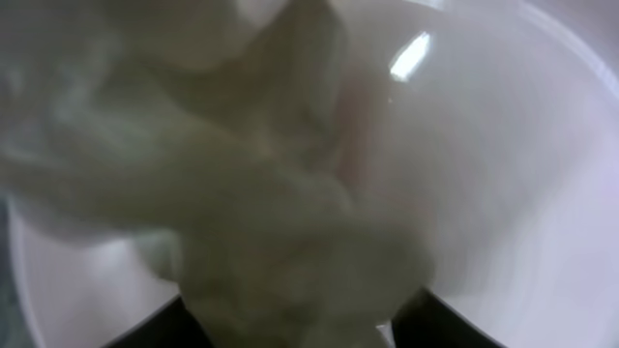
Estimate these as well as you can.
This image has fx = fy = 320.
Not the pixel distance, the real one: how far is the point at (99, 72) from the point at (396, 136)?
~9 cm
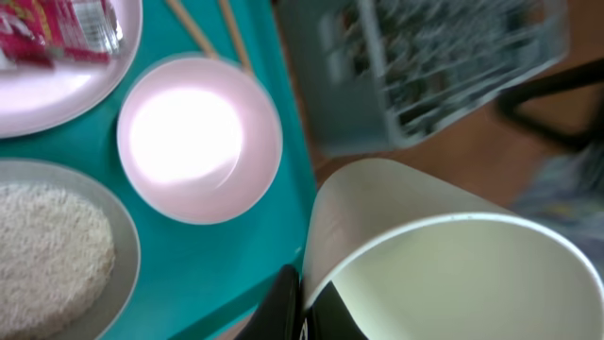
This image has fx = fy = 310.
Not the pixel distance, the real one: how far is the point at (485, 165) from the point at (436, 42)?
~28 cm
